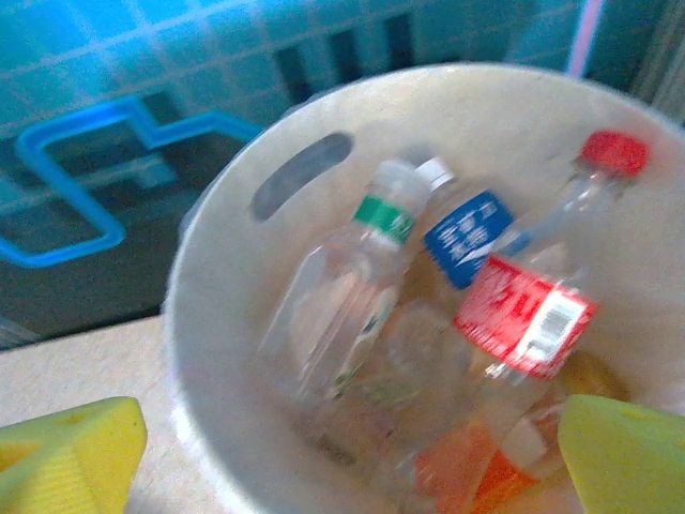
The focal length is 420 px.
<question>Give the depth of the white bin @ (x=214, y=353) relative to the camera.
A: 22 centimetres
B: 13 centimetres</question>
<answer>A</answer>
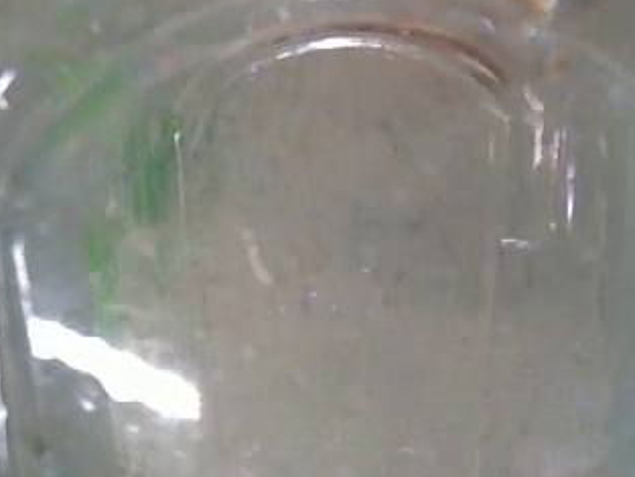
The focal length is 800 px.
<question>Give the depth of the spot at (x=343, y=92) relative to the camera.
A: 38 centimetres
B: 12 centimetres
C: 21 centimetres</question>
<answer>C</answer>
